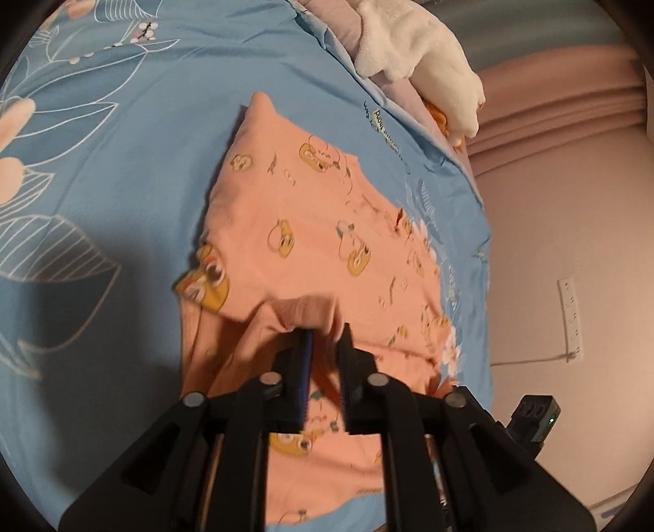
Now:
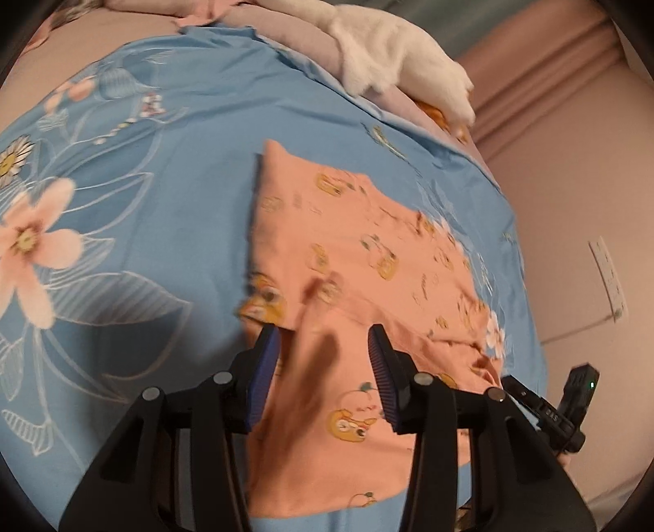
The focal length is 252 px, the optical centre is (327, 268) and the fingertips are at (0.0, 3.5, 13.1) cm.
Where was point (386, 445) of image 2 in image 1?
[329, 461]
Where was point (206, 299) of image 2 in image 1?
[141, 264]
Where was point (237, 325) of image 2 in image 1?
[172, 303]
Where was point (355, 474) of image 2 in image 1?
[289, 491]
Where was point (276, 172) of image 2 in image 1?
[257, 128]
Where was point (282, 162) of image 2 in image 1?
[267, 119]
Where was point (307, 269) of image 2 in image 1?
[266, 247]
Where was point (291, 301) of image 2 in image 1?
[237, 283]
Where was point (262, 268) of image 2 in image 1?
[210, 236]
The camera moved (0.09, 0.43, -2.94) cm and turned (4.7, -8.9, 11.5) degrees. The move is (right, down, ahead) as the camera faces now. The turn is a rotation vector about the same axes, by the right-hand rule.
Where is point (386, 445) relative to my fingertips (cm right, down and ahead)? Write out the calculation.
In image 1: (329, 461)
Lens distortion: too large to triangulate
Depth by eye ≈ 15.0 cm
Right of the camera ≈ 4.4 cm
Down from the camera ≈ 13.2 cm
From the fingertips = (right, down, depth) - fingertips = (4.4, 13.2, 15.0) - (0.0, 3.5, 13.1) = (4.4, 9.7, 1.9) cm
Would the fingertips close on that exact spot? no
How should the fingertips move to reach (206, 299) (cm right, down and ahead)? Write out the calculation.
In image 1: (141, 264)
Lens distortion: too large to triangulate
Depth by eye ≈ 13.6 cm
Right of the camera ≈ -7.2 cm
Down from the camera ≈ 1.8 cm
From the fingertips = (right, down, depth) - fingertips = (-7.2, 1.8, 13.6) - (0.0, 3.5, 13.1) = (-7.2, -1.7, 0.5) cm
Would the fingertips close on that exact spot? no
